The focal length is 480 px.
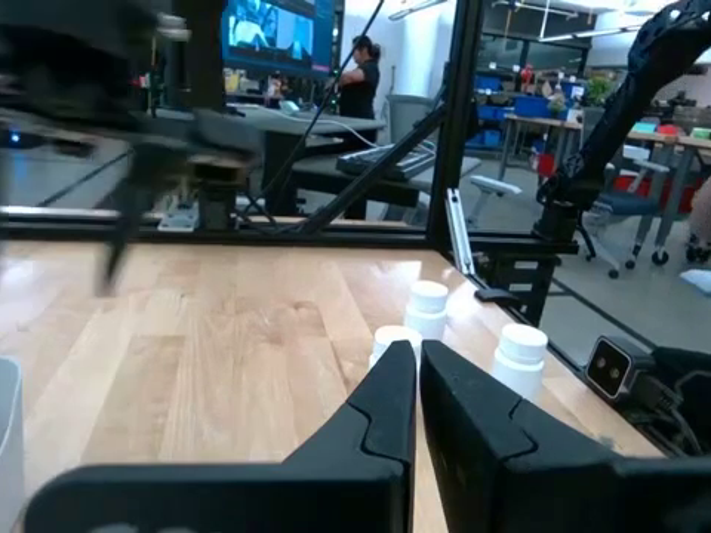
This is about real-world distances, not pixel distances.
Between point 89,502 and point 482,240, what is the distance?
828 millimetres

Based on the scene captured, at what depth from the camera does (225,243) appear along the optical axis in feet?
2.420

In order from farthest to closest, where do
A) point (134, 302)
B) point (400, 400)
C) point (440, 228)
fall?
1. point (440, 228)
2. point (134, 302)
3. point (400, 400)

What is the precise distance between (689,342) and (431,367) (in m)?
2.837

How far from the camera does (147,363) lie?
41.9cm

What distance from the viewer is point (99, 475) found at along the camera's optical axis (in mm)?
36

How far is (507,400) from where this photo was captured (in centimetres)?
7.3

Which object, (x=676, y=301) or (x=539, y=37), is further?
(x=539, y=37)

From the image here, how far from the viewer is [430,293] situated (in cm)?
44.0

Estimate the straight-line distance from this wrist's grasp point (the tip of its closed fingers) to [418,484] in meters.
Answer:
0.240

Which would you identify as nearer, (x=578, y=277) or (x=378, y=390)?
(x=378, y=390)

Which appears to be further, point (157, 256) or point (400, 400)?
point (157, 256)

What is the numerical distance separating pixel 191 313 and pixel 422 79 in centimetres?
398.4

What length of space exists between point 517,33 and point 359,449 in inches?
197.20

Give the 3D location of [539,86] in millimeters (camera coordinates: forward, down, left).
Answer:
(4366, -1656, -1700)

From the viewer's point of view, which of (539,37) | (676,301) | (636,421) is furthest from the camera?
(539,37)

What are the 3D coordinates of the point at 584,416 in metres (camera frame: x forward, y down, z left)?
(0.399, 0.128, -0.195)

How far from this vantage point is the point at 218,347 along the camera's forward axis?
0.456 metres

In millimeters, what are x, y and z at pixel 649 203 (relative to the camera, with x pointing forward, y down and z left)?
(3236, -434, -2030)

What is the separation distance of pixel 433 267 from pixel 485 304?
5.24 inches

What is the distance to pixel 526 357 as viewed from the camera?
0.366 meters

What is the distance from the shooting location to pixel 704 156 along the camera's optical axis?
3184 millimetres

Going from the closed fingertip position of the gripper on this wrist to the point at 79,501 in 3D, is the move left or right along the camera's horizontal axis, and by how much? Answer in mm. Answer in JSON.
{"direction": "left", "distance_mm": 34}

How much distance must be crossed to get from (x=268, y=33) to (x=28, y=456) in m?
1.281

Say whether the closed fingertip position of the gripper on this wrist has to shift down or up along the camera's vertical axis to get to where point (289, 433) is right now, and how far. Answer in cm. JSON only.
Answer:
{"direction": "down", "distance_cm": 10.2}

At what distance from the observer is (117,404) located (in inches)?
14.35

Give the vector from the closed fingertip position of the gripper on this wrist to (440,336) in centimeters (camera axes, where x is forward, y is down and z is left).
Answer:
(35.1, 4.8, -6.9)
